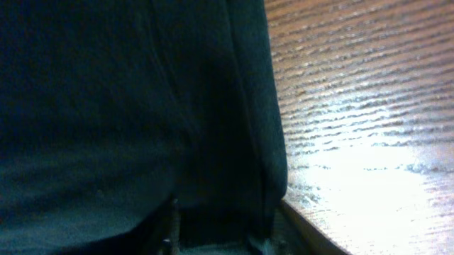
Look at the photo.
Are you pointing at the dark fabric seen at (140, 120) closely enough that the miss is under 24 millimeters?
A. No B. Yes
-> A
